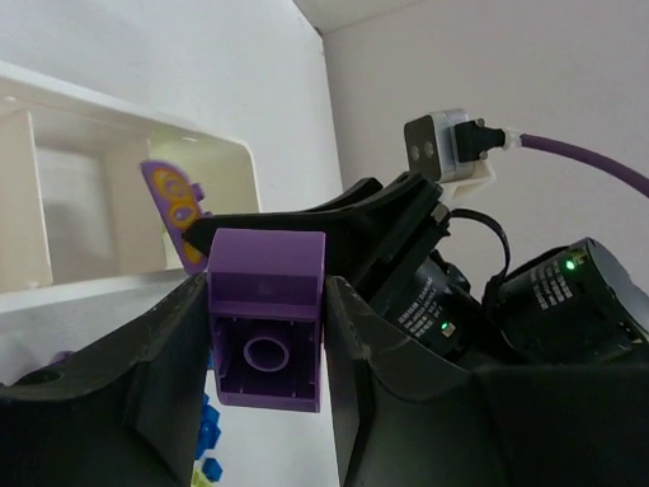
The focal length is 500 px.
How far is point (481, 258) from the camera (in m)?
0.788
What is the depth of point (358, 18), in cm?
87.9
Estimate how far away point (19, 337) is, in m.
0.252
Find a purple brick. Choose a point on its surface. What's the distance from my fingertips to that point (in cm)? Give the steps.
Where the fingertips would meet: at (275, 285), depth ≈ 14.9 cm
Purple brick: at (264, 274), depth ≈ 13.3 cm
Forward = object depth − fingertip depth = 13.3 − 14.9 = -1.6 cm
Right of the fingertips ≈ -0.2 cm
Down from the fingertips ≈ -0.5 cm
Straight-line distance = √(forward² + right² + down²) = √((-1.6)² + (-0.2)² + (-0.5)²) = 1.7 cm
